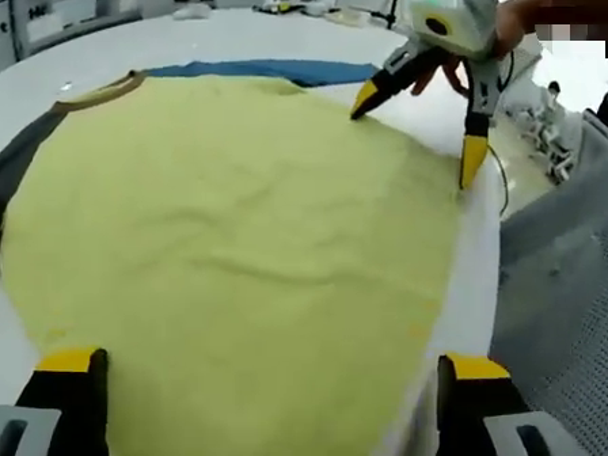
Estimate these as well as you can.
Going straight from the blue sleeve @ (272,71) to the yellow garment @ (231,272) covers 34.5 centimeters.
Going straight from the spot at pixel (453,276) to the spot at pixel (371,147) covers 15.0 centimeters.
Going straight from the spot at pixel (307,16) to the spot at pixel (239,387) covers 149.6 centimeters.
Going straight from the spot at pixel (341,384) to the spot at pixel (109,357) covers 11.0 centimeters.
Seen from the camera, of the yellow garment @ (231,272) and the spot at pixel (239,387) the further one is the yellow garment @ (231,272).
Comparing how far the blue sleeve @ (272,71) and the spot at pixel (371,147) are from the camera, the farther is the blue sleeve @ (272,71).
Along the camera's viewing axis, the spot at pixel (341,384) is 12.1 centimeters out.
